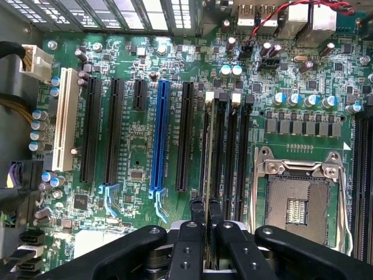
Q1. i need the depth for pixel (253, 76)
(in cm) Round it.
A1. Approximately 19 cm

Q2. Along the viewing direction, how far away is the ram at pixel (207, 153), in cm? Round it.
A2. Approximately 19 cm

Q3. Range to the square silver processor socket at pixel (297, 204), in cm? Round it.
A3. Approximately 18 cm

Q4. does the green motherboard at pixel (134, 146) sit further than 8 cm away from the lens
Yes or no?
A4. Yes

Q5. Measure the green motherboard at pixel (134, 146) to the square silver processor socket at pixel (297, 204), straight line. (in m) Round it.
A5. Approximately 0.14 m

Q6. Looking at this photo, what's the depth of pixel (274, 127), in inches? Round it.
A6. Approximately 7 in

